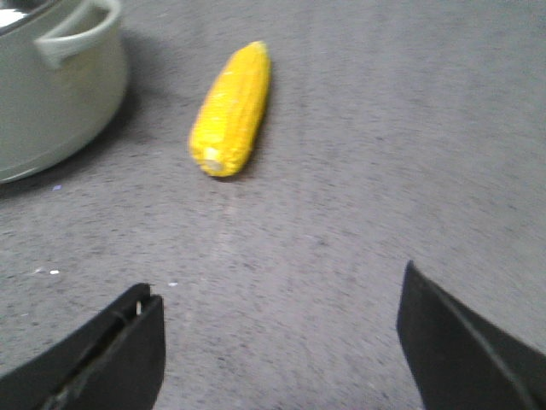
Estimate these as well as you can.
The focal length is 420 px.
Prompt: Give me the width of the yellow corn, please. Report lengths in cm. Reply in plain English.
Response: A grasp on the yellow corn requires a jaw opening of about 5.3 centimeters.

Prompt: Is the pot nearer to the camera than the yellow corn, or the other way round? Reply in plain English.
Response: Between the yellow corn and the pot, the one that comes first in depth is the pot.

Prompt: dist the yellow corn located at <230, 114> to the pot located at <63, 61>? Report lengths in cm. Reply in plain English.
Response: The Euclidean distance from the yellow corn located at <230, 114> to the pot located at <63, 61> measures 12.9 centimeters.

